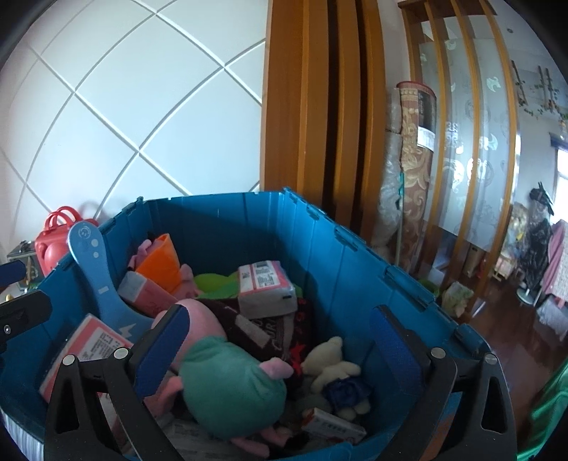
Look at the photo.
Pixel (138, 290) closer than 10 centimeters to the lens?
No
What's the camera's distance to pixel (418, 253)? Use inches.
About 42.7 inches
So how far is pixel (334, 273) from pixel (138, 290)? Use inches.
About 11.5 inches
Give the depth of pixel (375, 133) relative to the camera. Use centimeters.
About 71.7 centimeters
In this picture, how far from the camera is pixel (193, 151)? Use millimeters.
About 670 millimeters
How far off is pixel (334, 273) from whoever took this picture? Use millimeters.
About 302 millimeters
